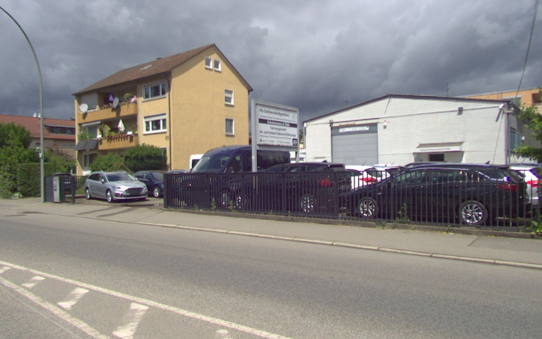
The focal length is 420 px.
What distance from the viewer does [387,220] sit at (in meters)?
11.0

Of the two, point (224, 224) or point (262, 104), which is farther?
point (262, 104)

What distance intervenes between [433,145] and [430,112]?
7.48 feet

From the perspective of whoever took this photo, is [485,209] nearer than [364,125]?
Yes

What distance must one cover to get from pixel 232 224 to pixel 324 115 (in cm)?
2452

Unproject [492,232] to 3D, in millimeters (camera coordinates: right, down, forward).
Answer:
(4684, 1290, 9141)

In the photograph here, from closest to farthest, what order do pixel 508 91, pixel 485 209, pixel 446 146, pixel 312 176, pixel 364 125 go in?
pixel 485 209
pixel 312 176
pixel 446 146
pixel 364 125
pixel 508 91

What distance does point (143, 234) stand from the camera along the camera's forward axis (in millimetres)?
10641

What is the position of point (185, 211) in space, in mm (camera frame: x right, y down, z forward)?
(-2998, 1415, 14605)

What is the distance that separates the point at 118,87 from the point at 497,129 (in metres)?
30.5

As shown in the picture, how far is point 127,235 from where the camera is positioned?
10.5 meters

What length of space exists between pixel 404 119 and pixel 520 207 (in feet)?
75.9

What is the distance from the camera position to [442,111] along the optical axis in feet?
97.0

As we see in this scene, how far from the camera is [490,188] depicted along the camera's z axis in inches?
377

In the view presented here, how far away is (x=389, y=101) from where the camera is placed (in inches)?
1252

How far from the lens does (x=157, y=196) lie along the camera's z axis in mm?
22193

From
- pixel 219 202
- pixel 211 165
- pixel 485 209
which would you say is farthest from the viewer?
pixel 211 165

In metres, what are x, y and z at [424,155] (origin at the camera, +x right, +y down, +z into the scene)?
(10.84, -0.97, 30.29)

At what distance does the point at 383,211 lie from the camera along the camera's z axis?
11596 millimetres

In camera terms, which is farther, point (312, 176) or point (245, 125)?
point (245, 125)

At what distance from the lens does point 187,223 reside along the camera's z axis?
1235cm

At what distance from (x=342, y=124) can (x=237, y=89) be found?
11.3 meters

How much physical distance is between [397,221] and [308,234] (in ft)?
7.20
